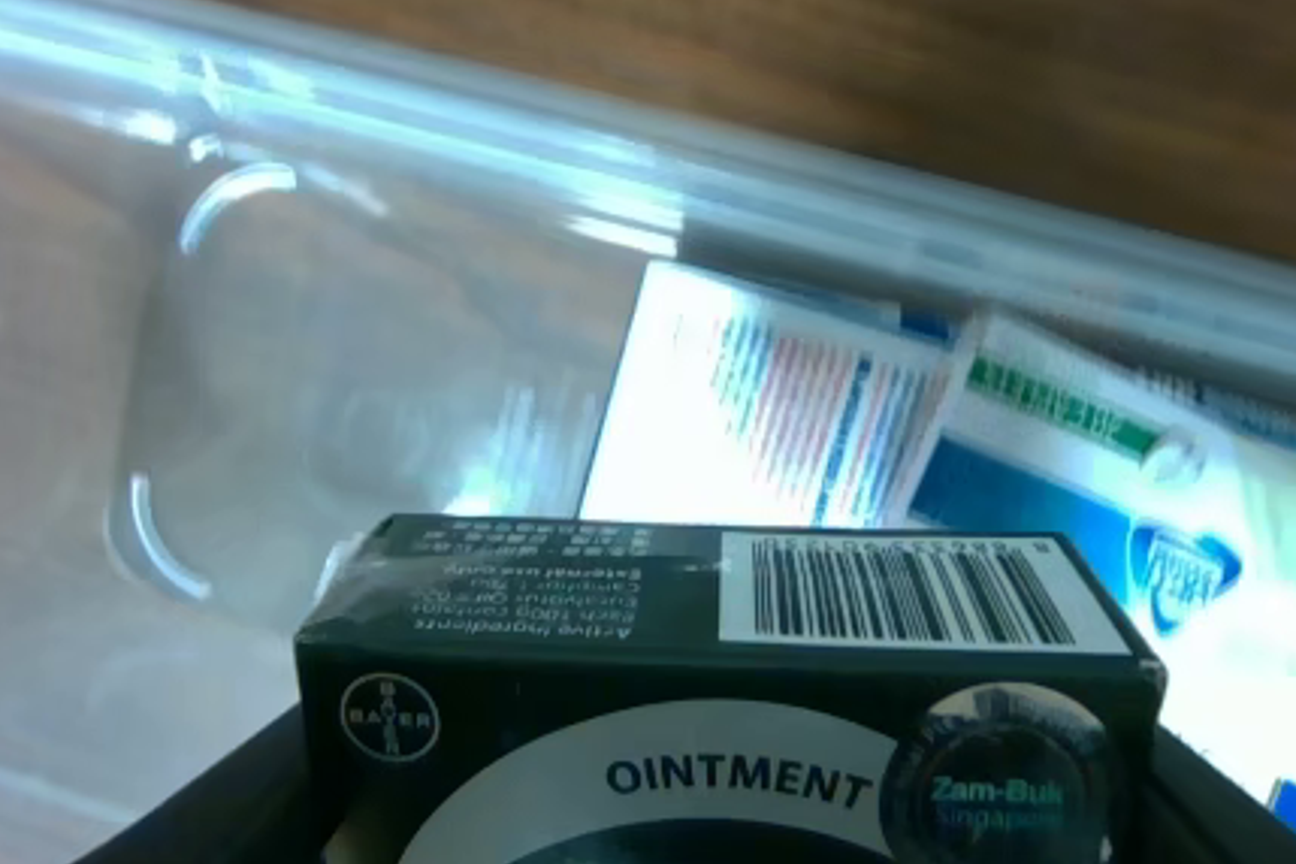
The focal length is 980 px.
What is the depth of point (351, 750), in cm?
7.3
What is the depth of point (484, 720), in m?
0.072
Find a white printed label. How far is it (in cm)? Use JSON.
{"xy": [944, 593], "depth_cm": 7.9}
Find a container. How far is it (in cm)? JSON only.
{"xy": [258, 243], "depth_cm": 22.2}
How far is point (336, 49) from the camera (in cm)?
21.7
